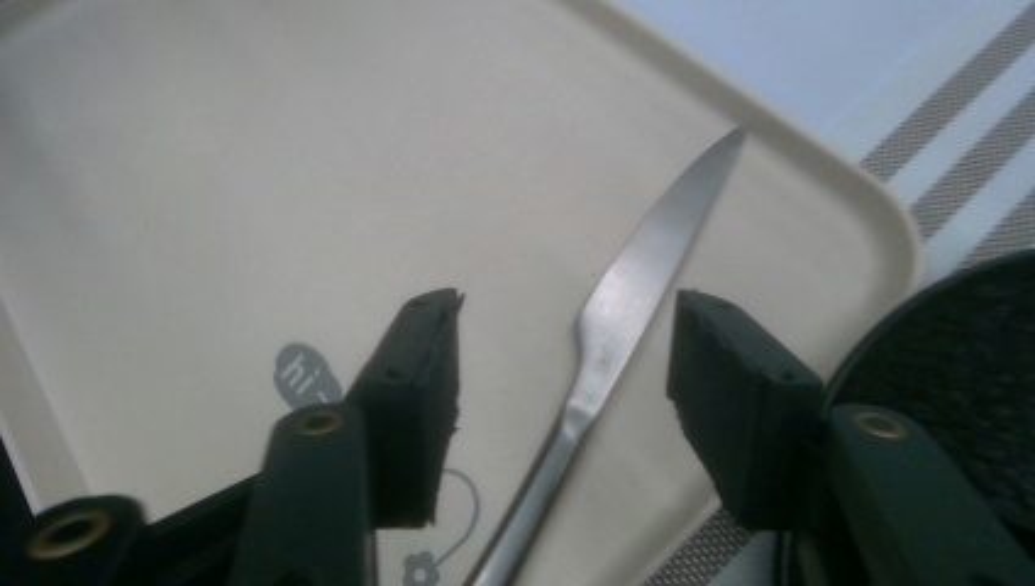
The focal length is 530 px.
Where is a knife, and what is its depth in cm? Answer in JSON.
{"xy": [623, 301], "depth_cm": 17.5}
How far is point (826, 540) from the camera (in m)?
0.066
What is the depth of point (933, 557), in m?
0.048
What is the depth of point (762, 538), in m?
0.149
